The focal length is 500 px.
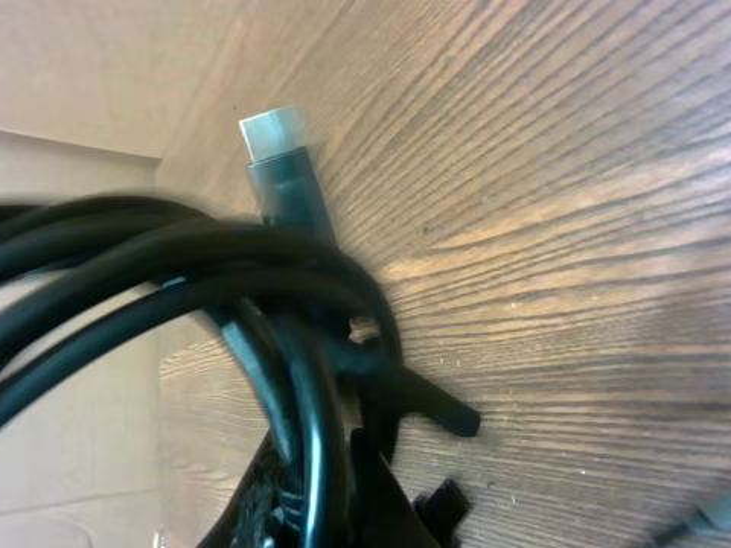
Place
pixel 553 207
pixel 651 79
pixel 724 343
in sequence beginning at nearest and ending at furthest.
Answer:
pixel 724 343
pixel 651 79
pixel 553 207

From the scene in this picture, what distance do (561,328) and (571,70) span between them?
112 millimetres

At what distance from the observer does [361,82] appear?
354 millimetres

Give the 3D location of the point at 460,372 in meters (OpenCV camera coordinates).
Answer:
(0.050, 0.053, 0.268)

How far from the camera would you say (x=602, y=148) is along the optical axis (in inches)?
8.12

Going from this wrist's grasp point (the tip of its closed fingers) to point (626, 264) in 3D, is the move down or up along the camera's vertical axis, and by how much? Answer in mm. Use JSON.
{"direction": "up", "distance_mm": 38}

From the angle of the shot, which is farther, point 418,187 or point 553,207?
point 418,187

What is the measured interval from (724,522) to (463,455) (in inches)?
4.60

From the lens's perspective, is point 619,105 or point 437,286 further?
point 437,286

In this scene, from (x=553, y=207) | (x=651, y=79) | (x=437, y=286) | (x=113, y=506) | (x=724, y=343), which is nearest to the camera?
(x=724, y=343)

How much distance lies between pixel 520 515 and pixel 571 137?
0.567ft

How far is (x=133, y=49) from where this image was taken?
636mm

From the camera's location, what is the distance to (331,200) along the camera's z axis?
385 mm

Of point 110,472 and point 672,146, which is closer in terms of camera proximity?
point 672,146

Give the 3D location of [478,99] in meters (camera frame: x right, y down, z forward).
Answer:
(0.059, -0.091, 0.261)

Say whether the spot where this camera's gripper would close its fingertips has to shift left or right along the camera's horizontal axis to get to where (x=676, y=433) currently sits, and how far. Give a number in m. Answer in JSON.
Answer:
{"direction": "right", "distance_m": 0.116}

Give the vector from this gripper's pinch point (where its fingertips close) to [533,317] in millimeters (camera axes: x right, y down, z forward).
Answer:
(82, -15, 136)

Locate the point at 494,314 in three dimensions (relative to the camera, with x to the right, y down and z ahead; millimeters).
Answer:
(64, 20, 250)

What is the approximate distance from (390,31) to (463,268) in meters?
0.172

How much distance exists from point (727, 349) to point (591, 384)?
51mm

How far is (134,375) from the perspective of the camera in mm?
871

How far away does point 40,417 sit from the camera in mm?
783

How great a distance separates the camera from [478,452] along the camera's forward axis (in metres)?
0.255

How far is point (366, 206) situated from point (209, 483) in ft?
1.532

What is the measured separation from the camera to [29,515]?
750 mm

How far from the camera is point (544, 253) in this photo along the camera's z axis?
0.745ft

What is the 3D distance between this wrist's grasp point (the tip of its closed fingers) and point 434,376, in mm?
195
